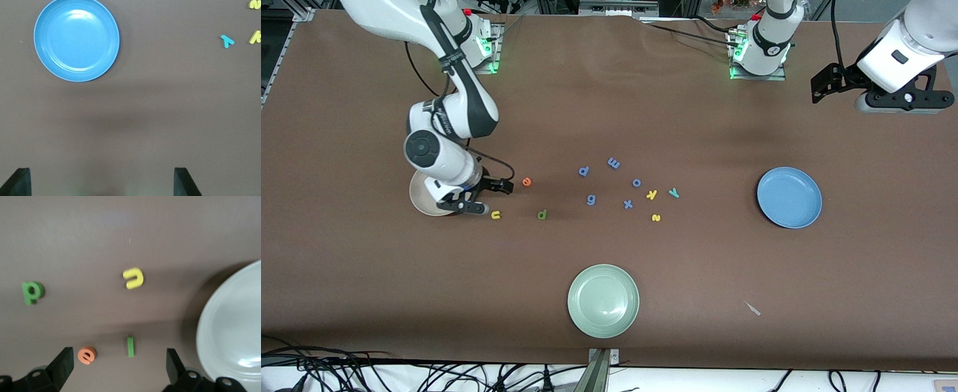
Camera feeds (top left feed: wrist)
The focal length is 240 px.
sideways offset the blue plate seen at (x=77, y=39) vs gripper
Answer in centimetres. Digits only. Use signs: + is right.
-8.7

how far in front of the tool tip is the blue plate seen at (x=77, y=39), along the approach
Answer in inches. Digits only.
16.4

